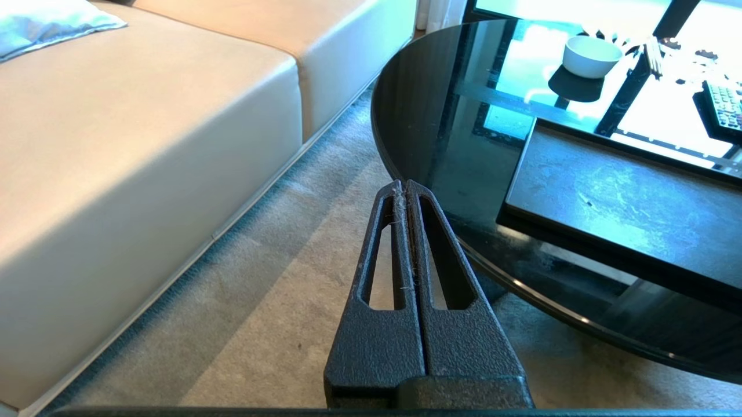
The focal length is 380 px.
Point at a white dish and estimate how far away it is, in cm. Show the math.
Location: (593, 54)
Edges: (564, 50), (615, 64)
Size in the image = √((615 − 564)² + (64 − 50)²) = 53 px
Physical size ≈ 10.4 cm
Distance = focal length × physical size ÷ size in the image = 380 × 10.4 ÷ 53 = 74.6 cm
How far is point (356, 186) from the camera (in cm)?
117.7
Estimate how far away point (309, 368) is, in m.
0.788
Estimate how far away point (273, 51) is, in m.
0.867
